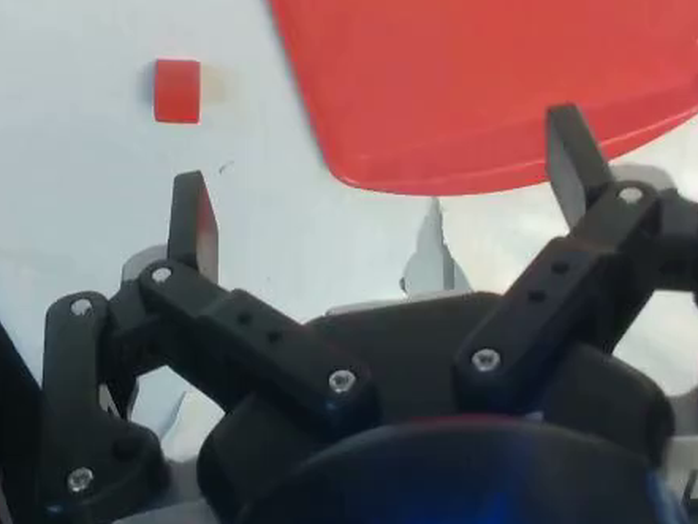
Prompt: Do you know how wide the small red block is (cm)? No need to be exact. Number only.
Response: 3

